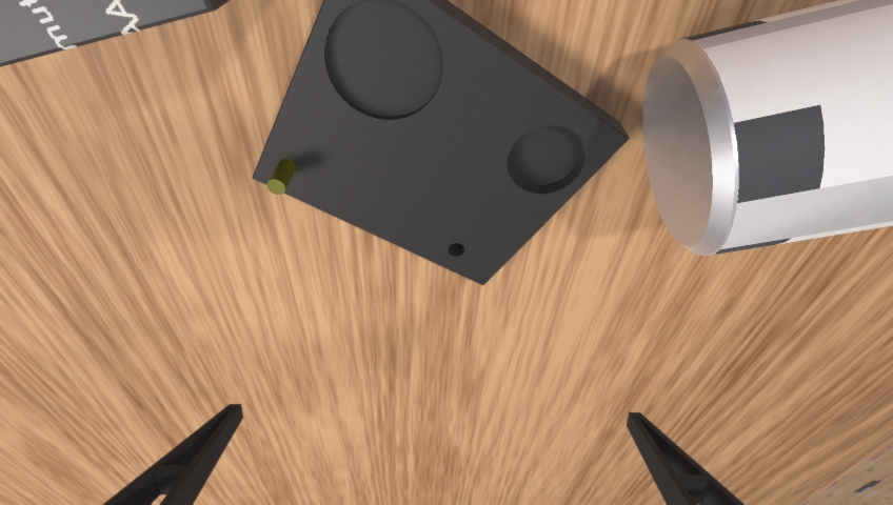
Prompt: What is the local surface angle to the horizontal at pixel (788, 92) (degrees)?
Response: 49

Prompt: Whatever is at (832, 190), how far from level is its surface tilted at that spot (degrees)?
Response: 4

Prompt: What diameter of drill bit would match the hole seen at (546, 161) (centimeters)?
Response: 3

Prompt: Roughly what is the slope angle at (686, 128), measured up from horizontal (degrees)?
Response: 90

